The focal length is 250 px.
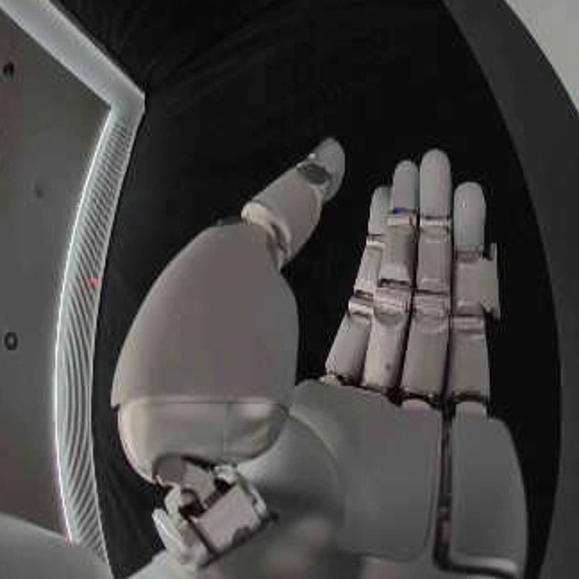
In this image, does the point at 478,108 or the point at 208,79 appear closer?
the point at 478,108

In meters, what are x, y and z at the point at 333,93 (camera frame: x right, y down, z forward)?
(0.132, -0.490, 0.651)

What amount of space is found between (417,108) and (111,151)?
159.9 cm

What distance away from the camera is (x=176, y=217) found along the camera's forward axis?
919mm

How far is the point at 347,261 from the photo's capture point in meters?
0.579

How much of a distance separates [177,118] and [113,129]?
0.540 meters

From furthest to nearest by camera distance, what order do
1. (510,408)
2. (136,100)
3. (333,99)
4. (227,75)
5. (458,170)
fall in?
(136,100), (227,75), (333,99), (458,170), (510,408)

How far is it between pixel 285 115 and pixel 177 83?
2.888 ft

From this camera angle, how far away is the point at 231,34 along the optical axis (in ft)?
3.111

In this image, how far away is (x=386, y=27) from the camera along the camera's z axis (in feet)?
1.907

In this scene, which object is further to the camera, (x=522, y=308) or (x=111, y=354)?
(x=111, y=354)

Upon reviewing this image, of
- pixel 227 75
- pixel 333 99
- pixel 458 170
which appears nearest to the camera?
pixel 458 170

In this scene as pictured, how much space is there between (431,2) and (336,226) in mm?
771

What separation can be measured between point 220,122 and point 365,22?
0.647 meters

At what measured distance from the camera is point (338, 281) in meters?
0.588

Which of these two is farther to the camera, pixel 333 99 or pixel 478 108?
pixel 333 99

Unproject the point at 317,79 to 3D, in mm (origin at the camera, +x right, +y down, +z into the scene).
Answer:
(84, -561, 684)

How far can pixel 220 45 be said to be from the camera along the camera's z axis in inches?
38.36

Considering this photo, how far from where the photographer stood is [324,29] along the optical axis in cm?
69.4

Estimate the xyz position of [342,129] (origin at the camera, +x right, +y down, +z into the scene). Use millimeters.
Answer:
(150, -370, 628)

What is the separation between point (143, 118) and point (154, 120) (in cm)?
18.2

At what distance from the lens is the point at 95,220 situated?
3.742ft

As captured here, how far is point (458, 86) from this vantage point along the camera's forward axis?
0.476 metres
